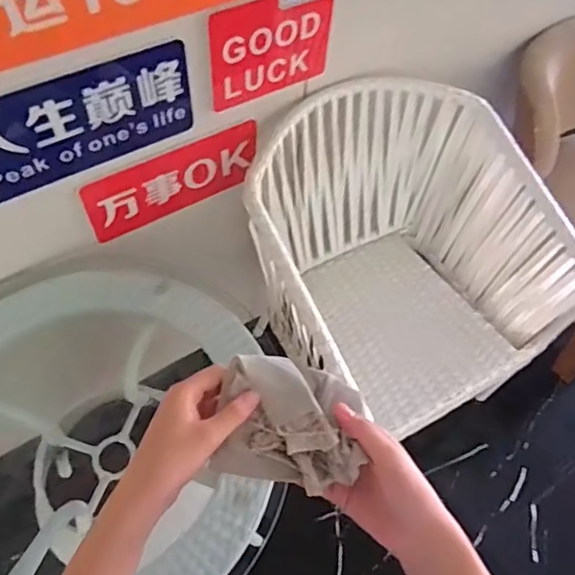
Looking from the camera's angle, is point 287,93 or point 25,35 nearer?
point 25,35

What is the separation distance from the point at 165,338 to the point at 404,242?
68.9 cm

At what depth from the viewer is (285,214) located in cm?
116.7

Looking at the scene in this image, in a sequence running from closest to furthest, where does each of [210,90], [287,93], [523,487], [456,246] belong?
1. [210,90]
2. [287,93]
3. [456,246]
4. [523,487]

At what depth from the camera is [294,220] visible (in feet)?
3.918

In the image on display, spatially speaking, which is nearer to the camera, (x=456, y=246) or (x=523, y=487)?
(x=456, y=246)

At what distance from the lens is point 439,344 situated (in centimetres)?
125.1

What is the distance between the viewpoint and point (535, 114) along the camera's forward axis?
1.292 m

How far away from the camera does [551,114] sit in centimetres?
128.8

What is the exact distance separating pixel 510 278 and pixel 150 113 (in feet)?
2.828

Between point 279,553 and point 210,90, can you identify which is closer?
point 210,90

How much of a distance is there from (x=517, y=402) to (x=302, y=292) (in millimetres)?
1128

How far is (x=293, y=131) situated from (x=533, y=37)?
2.283 feet

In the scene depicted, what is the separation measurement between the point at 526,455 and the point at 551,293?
670mm

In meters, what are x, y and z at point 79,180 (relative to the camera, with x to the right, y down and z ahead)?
(-0.347, -0.178, 0.900)

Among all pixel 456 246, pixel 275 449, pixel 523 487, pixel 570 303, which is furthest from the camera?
pixel 523 487

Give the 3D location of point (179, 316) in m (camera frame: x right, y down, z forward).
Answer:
(-0.194, 0.051, 0.966)

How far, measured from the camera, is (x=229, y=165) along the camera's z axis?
3.516 feet

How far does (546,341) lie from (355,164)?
588mm

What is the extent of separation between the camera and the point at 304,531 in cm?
138.7

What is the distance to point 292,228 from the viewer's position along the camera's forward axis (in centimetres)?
120.2

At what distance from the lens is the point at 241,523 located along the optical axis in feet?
2.551

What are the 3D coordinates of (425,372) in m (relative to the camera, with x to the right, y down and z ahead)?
(0.304, 0.187, 1.188)
